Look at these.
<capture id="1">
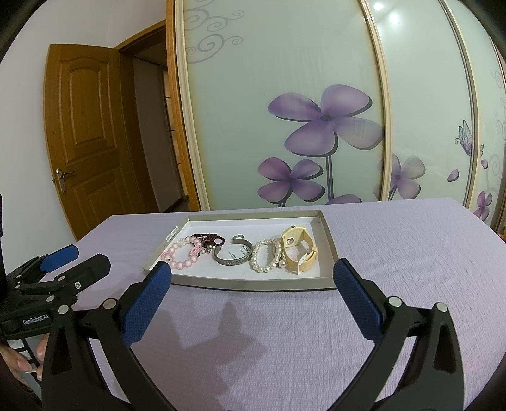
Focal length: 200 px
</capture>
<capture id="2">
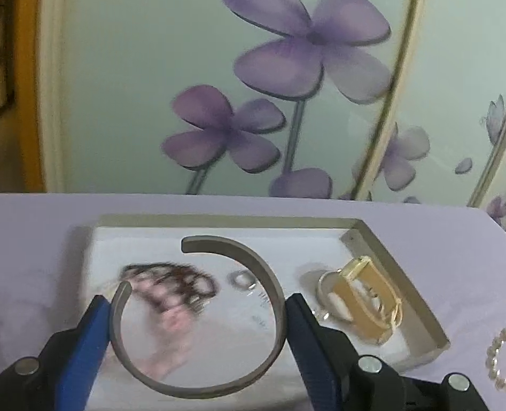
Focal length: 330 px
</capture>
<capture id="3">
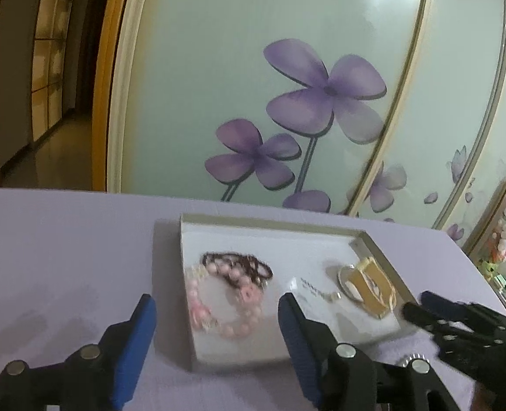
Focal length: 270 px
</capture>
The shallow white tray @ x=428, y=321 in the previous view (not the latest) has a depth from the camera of 27 cm.
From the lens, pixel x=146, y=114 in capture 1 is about 176 cm away.
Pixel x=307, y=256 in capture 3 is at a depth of 35 cm.
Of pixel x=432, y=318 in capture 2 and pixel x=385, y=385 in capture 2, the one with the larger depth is pixel x=432, y=318 in capture 2.
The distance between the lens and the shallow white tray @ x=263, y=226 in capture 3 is 36 cm.
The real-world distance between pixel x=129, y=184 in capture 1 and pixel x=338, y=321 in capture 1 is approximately 180 cm.
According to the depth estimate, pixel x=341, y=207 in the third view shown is 96 cm from the camera.
